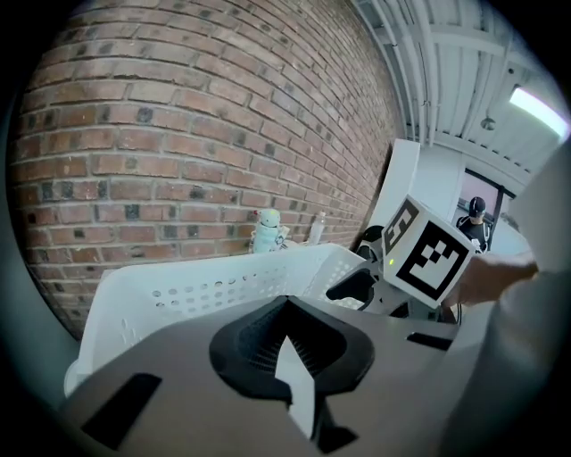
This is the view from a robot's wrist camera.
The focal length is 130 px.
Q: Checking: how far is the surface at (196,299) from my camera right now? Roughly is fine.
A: Around 0.12 meters.
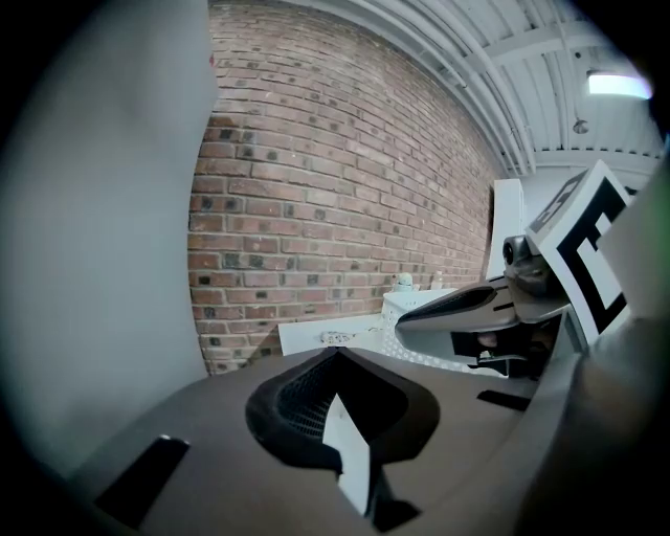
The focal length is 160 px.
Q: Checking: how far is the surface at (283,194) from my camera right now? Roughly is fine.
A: Around 0.47 meters.
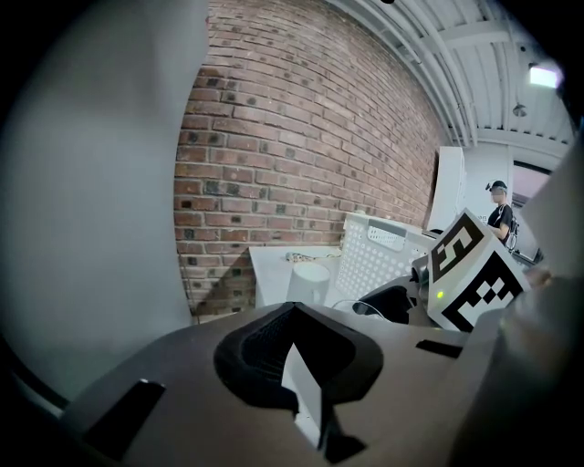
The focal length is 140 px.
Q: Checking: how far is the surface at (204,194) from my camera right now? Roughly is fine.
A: Around 0.44 meters.
